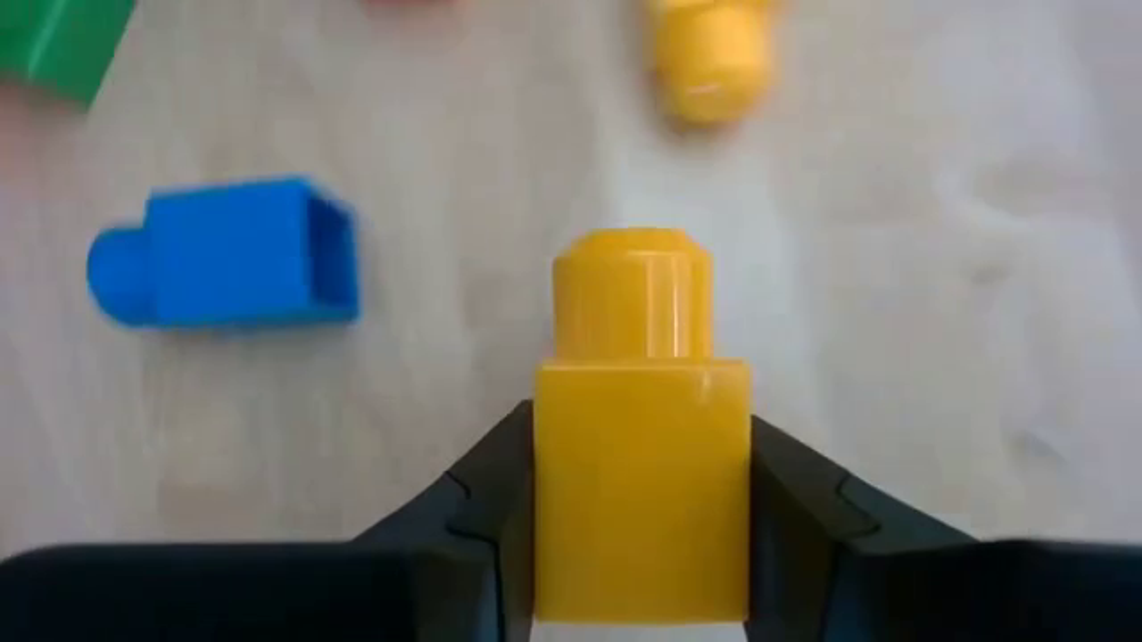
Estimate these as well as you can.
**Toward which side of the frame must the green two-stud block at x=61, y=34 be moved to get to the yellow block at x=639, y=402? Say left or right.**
Right

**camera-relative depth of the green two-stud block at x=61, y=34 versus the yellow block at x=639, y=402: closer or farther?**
Farther

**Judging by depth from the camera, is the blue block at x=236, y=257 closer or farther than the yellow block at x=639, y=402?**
Farther

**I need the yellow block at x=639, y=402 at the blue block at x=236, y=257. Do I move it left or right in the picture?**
Left

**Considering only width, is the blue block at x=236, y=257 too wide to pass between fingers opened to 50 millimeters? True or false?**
False

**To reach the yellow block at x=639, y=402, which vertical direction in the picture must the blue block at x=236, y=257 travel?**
Down

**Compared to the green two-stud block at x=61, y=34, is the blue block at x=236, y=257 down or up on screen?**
Down

